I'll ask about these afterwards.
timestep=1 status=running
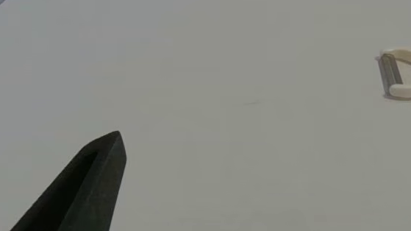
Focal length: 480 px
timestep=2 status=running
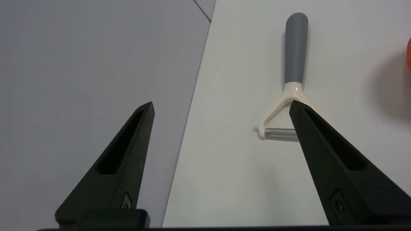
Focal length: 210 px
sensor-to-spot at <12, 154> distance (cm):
16
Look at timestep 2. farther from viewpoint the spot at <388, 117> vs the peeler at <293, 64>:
peeler at <293, 64>
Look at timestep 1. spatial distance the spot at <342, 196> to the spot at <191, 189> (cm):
9
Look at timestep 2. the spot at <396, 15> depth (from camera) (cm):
20
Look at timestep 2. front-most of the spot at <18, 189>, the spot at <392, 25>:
spot at <18, 189>
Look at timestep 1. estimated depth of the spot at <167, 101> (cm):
36
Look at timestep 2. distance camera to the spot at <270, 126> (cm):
24
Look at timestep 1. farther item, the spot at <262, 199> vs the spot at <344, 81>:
spot at <344, 81>
